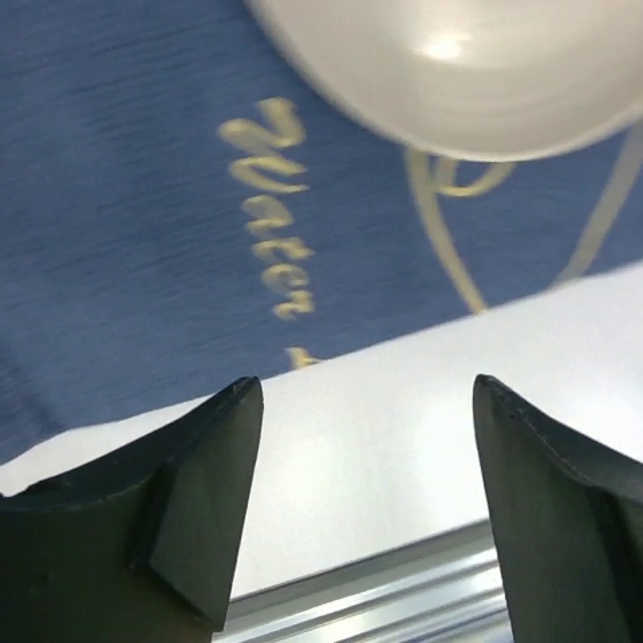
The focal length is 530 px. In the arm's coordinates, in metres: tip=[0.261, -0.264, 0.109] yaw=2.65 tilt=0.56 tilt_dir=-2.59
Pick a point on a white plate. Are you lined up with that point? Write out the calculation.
White plate: pixel (464, 79)
Spot straight below the gripper: (308, 295)
Gap right in the image ≈ 0.059 m
Gap up in the image ≈ 0.084 m
Image right, in the arm's axes = (cos(yaw), sin(yaw)) = (cos(2.65), sin(2.65)) = (-0.882, 0.472)
Image up, in the arm's axes = (-sin(yaw), cos(yaw)) = (-0.472, -0.882)
Move = gap right · image right + gap up · image up = 0.059 · (-0.882, 0.472) + 0.084 · (-0.472, -0.882) = (-0.092, -0.046) m
Target = tip + move = (0.261, -0.264) + (-0.092, -0.046) = (0.169, -0.310) m
Length of the move = √((-0.092)² + (-0.046)²) = 0.103 m
Lined up (within 0.02 m)? 0.103 ≥ 0.02, so no
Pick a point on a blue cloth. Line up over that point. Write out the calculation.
Blue cloth: pixel (127, 150)
Spot straight below the gripper: (308, 295)
Gap right in the image ≈ -0.063 m
Gap up in the image ≈ 0.062 m
Image right, in the arm's axes = (cos(yaw), sin(yaw)) = (cos(2.65), sin(2.65)) = (-0.882, 0.472)
Image up, in the arm's axes = (-sin(yaw), cos(yaw)) = (-0.472, -0.882)
Move = gap right · image right + gap up · image up = -0.063 · (-0.882, 0.472) + 0.062 · (-0.472, -0.882) = (0.026, -0.084) m
Target = tip + move = (0.261, -0.264) + (0.026, -0.084) = (0.287, -0.348) m
Length of the move = √(0.026² + (-0.084)²) = 0.088 m
Already lined up (within 0.02 m)? 0.088 ≥ 0.02, so no
